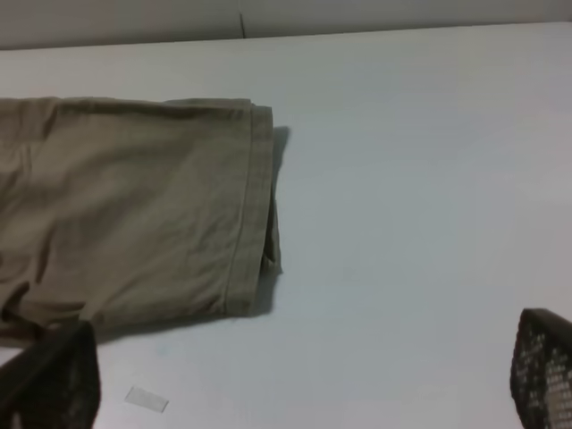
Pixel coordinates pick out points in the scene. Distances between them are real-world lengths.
straight-line distance the spot at pixel (123, 239) to the spot at pixel (315, 293) - 171 millimetres
more distant: the spot at pixel (100, 122) or the spot at pixel (315, 293) - the spot at pixel (100, 122)
the spot at pixel (123, 239) depth (from camera) - 461 millimetres
estimated depth of the spot at pixel (508, 388) - 374 millimetres
the spot at pixel (352, 231) z-depth - 475 millimetres
distance from camera to the spot at pixel (188, 262) - 436 millimetres
measured depth of the spot at pixel (236, 278) - 424 millimetres
Euclidean the spot at pixel (236, 278)–the spot at pixel (188, 262) - 44 millimetres
